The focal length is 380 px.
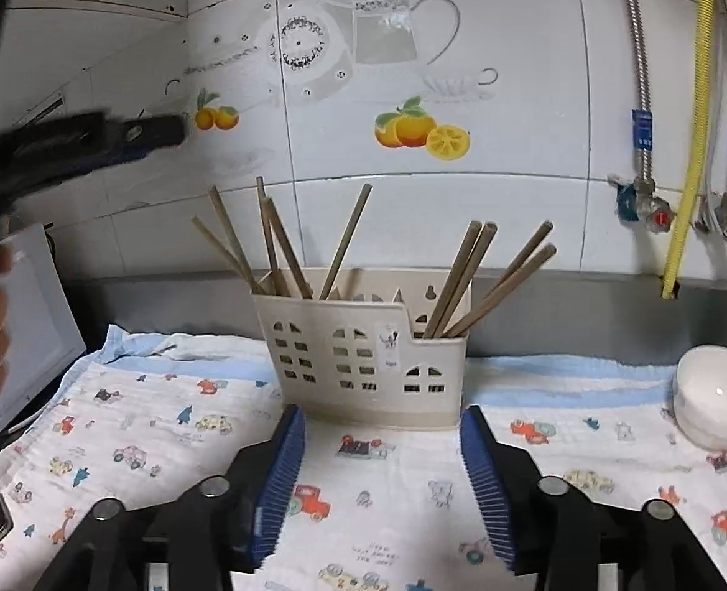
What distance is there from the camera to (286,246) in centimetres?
27.8

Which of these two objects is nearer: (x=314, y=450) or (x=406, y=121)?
(x=314, y=450)

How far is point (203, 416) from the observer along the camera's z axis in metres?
0.397

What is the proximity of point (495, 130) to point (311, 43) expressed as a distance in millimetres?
219

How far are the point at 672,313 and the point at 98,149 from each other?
0.548 m

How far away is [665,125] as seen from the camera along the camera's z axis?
0.956 ft

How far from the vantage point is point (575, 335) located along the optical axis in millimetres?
403

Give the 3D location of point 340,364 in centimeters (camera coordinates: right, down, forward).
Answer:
(-2.1, 6.2, 34.1)

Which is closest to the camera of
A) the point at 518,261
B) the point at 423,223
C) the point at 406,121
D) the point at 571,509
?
the point at 571,509

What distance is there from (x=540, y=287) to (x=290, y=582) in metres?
0.377

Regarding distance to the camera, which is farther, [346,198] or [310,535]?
[346,198]

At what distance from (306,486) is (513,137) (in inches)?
15.48

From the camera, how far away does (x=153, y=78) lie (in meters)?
0.395

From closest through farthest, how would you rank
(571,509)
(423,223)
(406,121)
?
(571,509)
(406,121)
(423,223)

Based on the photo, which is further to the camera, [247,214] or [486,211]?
[247,214]

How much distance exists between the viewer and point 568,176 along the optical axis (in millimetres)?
355

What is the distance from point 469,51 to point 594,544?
407mm

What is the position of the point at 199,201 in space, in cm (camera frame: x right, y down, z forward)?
(-21.6, -12.6, 46.1)

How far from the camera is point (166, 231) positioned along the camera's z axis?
0.493 meters

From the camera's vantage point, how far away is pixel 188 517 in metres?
0.066

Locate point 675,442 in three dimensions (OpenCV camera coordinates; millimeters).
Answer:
(314, 143, 268)

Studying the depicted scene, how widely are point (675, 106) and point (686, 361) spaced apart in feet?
0.928

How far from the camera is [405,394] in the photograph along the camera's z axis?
0.340m
